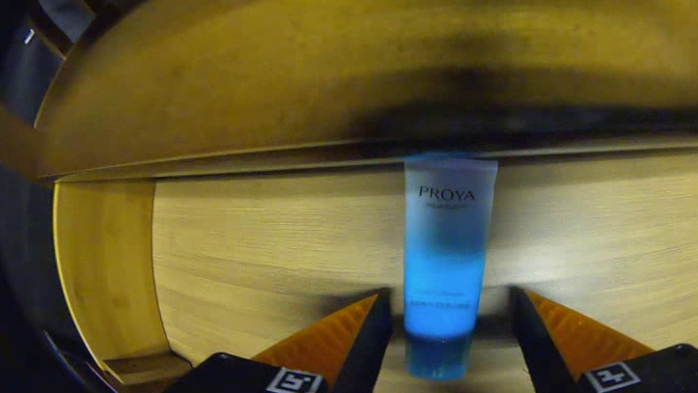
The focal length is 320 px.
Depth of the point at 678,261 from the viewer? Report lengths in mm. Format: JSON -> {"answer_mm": 100}
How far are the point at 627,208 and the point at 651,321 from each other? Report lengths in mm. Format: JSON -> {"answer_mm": 81}
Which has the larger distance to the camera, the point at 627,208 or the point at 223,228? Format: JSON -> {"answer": "point at 223,228"}
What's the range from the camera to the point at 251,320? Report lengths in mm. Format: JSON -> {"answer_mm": 192}
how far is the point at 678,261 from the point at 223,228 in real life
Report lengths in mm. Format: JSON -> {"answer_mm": 286}
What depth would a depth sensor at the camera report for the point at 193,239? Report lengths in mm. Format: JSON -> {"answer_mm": 218}
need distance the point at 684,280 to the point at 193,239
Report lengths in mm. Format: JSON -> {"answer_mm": 327}
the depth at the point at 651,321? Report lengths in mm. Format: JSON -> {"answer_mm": 101}
